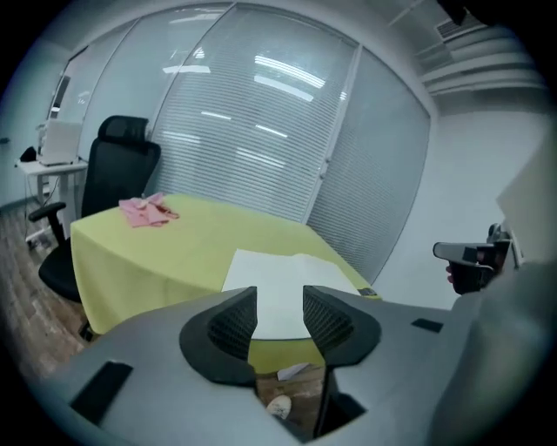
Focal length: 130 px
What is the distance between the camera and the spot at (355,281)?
The depth is 31.2 cm.

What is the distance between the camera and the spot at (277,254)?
The depth is 34.0 cm.

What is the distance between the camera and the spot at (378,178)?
The depth is 82.3 cm.

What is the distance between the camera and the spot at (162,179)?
The depth is 59.4 cm.

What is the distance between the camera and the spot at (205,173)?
The depth is 64.0 cm.

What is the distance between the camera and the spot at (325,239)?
The depth is 90.2 cm.

